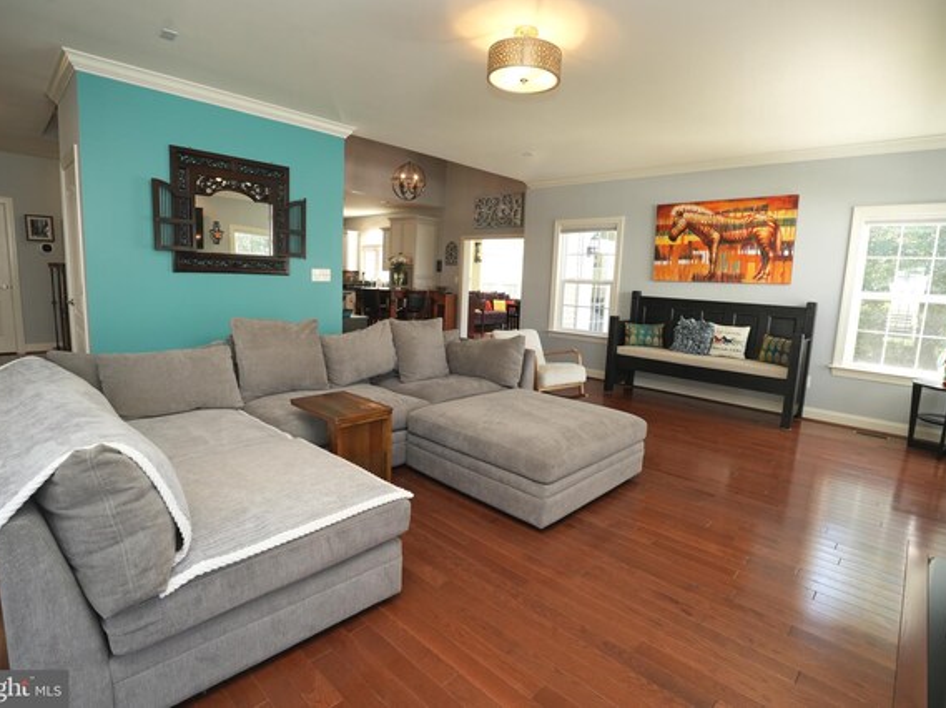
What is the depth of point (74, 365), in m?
2.69
